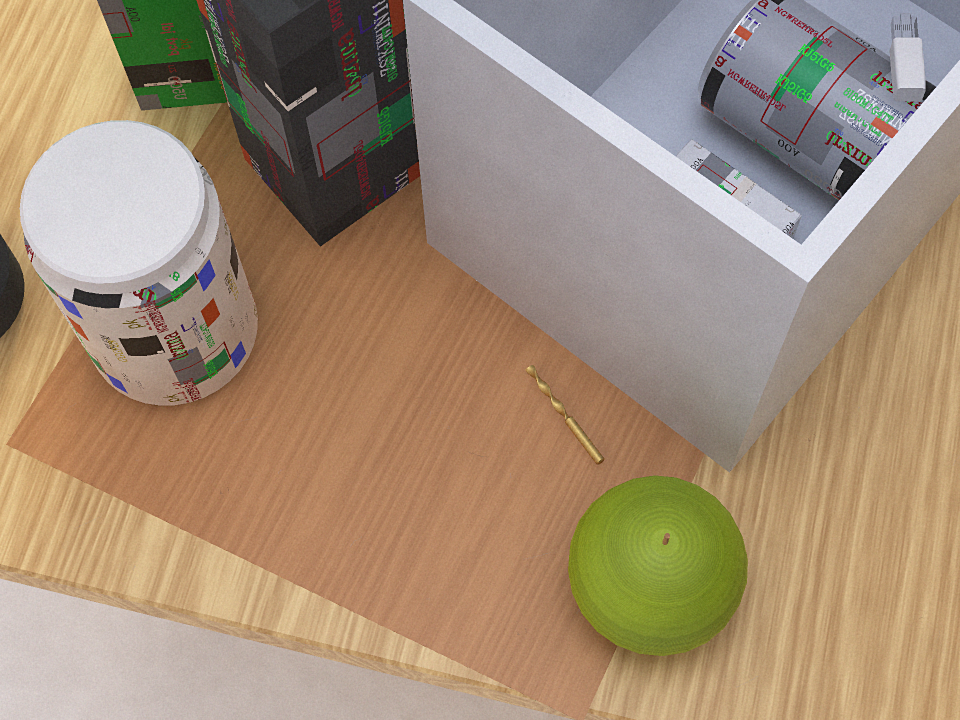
1. Say which is more distant from the camera: the spot at (x=295, y=347) or the jar at (x=140, y=260).
Options: the jar at (x=140, y=260) | the spot at (x=295, y=347)
the spot at (x=295, y=347)
2. Can you estimate how far the plug at (x=907, y=59) is from the jar at (x=140, y=260)?
Options: 547 mm | 269 mm | 383 mm | 188 mm
383 mm
3. Let me know the depth of the spot at (x=161, y=106).
Options: 461 mm | 868 mm | 245 mm
868 mm
4. Work out how far the can at (x=805, y=91) is from the camera's viewpoint.
Options: 2350 mm | 455 mm | 1360 mm | 787 mm
787 mm
